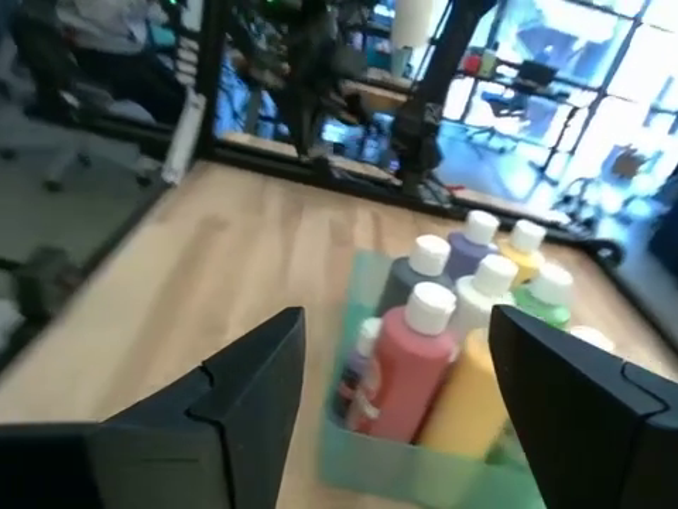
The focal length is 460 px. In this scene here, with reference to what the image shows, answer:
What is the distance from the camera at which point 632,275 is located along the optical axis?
2987mm

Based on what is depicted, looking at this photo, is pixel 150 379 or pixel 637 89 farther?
pixel 637 89

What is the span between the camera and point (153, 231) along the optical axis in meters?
0.570

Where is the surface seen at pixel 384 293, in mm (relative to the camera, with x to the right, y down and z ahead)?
(37, 31, 366)

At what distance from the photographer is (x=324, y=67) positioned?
0.552m

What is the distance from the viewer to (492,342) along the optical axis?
0.351 feet

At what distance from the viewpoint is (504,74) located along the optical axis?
4282 millimetres

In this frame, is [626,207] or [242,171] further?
[626,207]

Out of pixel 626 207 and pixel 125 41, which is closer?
pixel 125 41

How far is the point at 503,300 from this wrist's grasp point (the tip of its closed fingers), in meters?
0.259

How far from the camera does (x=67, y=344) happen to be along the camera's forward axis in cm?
39.5

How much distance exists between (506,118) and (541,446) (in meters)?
5.025

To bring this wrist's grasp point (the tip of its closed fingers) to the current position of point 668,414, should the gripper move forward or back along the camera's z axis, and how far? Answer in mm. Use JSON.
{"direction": "back", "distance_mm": 51}

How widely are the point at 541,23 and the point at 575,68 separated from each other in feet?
1.725

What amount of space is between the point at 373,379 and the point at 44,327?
287 millimetres

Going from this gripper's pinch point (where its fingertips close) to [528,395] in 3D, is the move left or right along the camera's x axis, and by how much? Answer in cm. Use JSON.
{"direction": "right", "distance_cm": 2.0}

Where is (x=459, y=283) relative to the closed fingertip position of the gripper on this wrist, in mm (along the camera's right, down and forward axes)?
(78, 5, 249)

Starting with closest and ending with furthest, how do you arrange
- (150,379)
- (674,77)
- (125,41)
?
(150,379)
(125,41)
(674,77)

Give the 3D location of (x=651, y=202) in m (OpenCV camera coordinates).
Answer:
(2.837, -0.467, 3.973)

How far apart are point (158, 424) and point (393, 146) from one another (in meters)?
0.779

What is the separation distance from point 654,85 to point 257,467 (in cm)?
517.6

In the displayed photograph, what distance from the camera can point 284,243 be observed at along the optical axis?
2.037 feet

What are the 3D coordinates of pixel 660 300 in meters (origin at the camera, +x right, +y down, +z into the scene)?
(2.030, 0.290, 2.768)

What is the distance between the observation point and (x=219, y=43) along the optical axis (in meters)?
0.695

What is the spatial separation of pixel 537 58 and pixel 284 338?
16.083ft

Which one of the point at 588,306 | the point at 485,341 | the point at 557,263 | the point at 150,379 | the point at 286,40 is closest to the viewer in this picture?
the point at 485,341

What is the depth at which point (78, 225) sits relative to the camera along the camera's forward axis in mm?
1979
